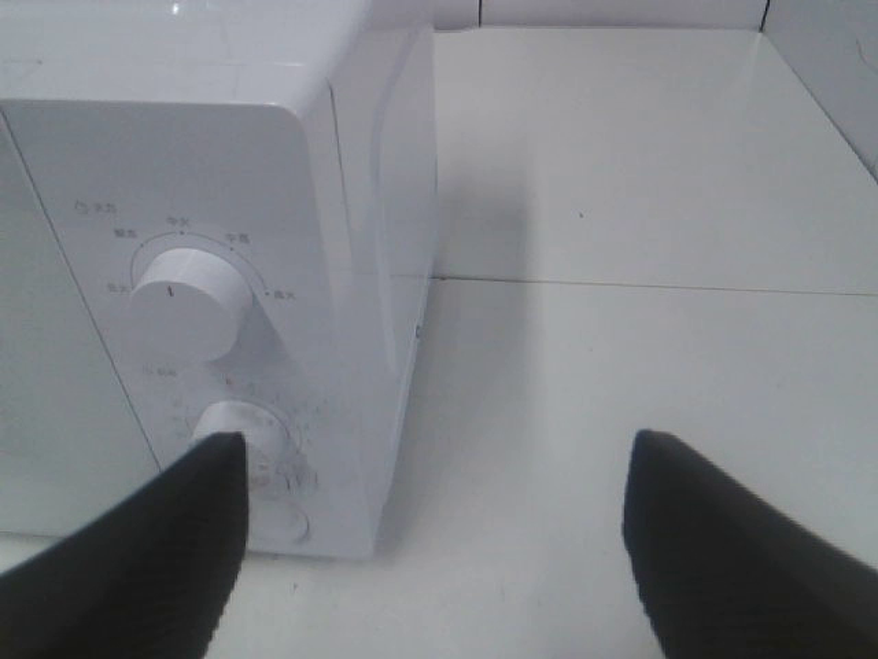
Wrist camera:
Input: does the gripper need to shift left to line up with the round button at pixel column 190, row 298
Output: yes
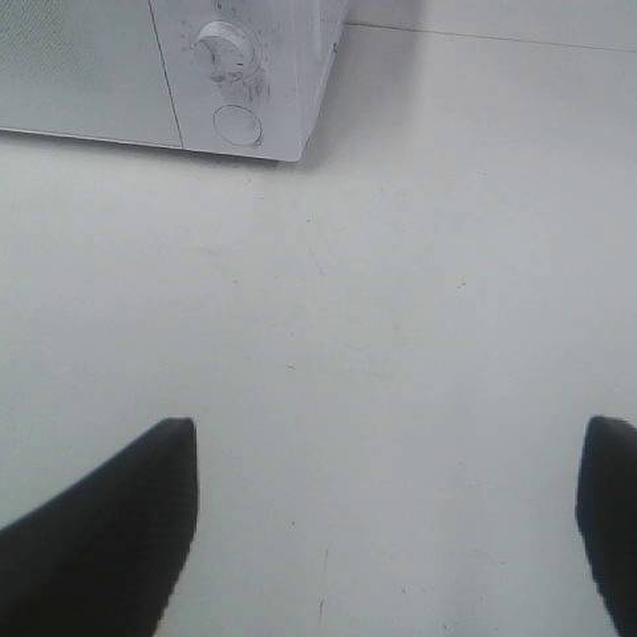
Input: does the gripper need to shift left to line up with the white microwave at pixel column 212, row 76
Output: yes
